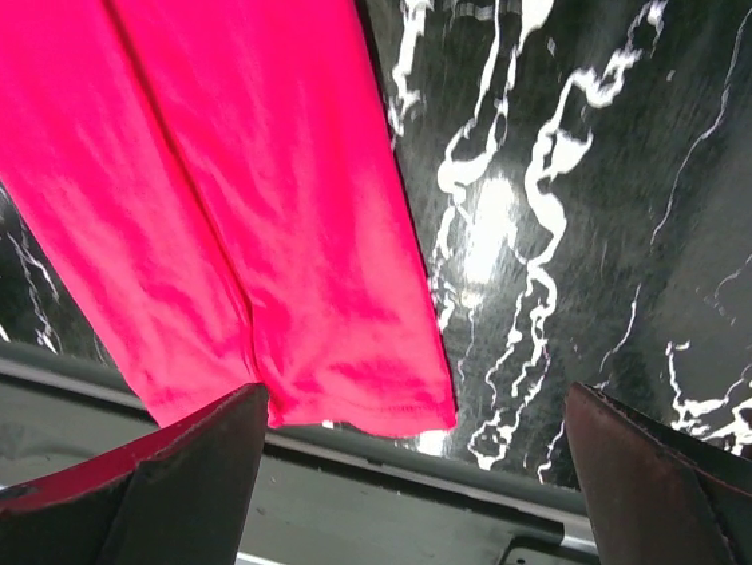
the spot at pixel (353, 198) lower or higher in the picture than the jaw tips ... higher
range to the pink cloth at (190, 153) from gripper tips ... 186 millimetres
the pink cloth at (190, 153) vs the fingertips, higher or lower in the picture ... higher
